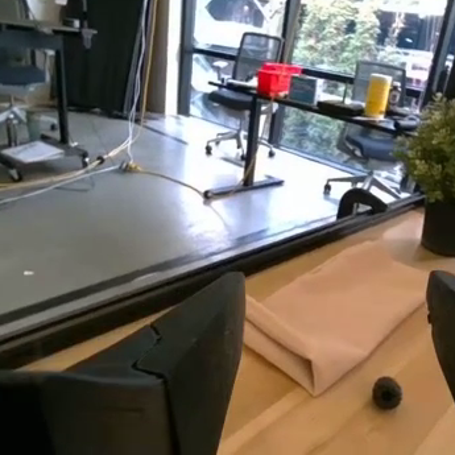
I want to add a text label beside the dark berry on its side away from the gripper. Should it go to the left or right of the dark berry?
right

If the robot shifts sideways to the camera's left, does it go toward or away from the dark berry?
away from

